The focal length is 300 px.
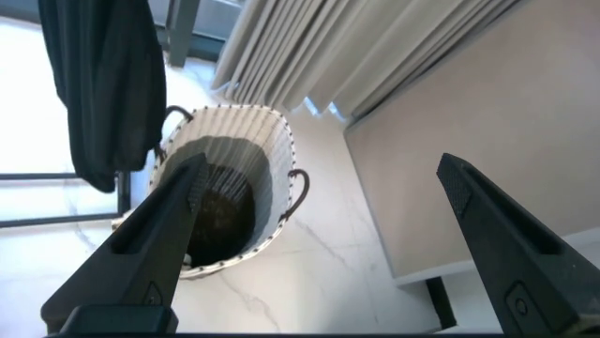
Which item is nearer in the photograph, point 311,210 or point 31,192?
point 31,192

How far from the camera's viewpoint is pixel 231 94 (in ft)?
4.57

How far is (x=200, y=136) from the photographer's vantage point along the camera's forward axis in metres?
0.91

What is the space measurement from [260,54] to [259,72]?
0.291ft

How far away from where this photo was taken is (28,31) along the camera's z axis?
3.474ft

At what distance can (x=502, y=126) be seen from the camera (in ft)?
3.69

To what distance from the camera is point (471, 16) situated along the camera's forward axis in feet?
4.16

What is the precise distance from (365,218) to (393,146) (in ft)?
1.24

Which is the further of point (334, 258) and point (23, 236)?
point (334, 258)

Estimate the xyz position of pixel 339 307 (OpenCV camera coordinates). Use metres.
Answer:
(0.172, 0.575, 1.253)

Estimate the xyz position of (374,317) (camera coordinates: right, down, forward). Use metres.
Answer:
(0.332, 0.650, 1.314)

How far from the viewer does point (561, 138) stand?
98.9 cm

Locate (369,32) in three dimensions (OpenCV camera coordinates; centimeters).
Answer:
(29.8, -57.1, 126.1)

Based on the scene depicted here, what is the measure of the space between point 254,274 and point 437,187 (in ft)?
2.74

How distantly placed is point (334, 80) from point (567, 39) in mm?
860

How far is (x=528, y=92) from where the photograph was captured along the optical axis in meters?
1.06

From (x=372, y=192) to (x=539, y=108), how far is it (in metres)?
0.76

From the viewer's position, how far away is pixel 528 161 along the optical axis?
1.06 metres

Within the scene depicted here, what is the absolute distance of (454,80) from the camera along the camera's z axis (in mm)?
1270

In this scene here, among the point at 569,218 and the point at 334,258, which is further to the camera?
the point at 334,258

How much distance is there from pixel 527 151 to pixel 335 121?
0.90 metres
